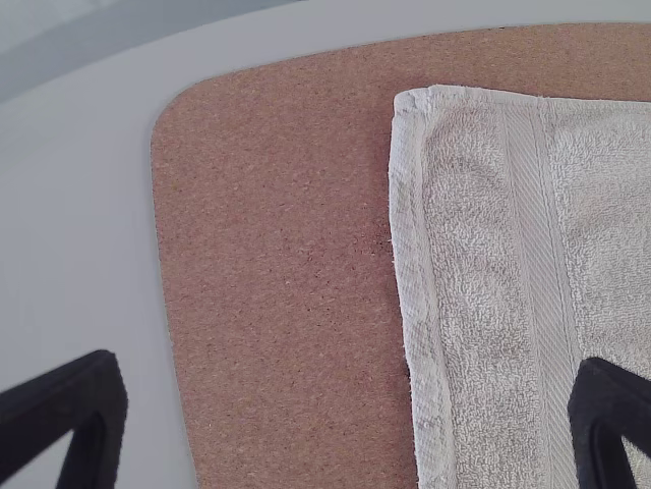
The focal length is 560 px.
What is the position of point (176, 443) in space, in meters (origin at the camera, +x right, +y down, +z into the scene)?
(-0.089, 0.096, 0.260)

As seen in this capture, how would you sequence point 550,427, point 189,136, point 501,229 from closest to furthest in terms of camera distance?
1. point 550,427
2. point 501,229
3. point 189,136

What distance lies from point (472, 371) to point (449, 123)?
0.130 meters

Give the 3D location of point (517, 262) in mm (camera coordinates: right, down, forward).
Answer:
(84, 4, 274)

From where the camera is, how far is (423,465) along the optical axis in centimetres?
24.7

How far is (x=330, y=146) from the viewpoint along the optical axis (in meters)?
0.294

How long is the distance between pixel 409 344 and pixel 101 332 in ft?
0.538

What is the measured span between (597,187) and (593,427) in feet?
0.748

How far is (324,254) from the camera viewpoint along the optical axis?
0.916 ft

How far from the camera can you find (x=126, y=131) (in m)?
0.304

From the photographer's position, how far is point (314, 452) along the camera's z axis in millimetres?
256

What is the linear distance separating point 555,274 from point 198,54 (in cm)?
24.4

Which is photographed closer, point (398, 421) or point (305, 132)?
point (398, 421)

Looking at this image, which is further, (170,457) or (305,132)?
(305,132)

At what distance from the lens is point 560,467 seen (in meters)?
0.246

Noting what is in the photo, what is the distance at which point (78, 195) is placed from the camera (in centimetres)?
29.6

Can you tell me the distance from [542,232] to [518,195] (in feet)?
0.078

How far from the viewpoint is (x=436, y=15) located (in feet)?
1.037

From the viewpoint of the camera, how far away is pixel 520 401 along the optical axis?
25.6 cm

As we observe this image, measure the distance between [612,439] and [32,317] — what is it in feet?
1.001

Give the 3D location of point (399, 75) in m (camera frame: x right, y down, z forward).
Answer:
(0.027, -0.101, 0.303)

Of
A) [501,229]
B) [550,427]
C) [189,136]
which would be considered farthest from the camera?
[189,136]

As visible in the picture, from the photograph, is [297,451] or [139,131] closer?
[297,451]
